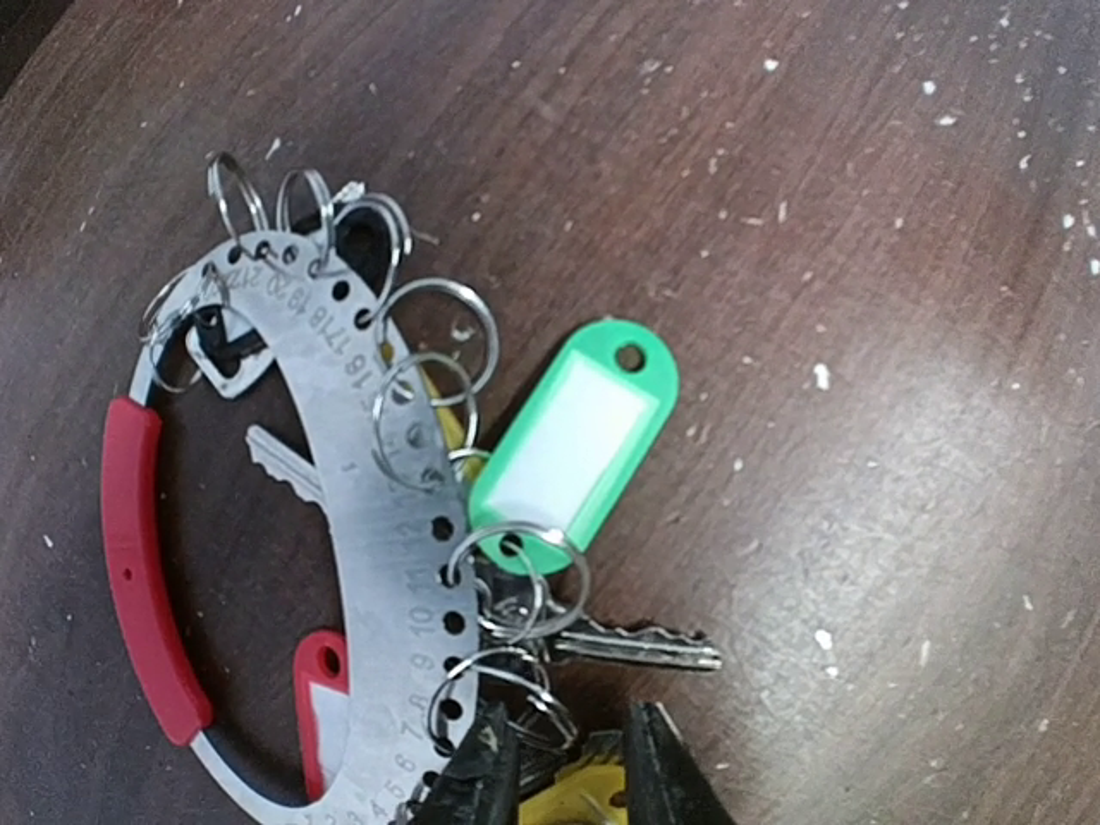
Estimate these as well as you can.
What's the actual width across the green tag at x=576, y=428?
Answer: 23 mm
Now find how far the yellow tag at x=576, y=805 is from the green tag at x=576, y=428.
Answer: 74 mm
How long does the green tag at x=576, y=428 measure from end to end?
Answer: 40 mm
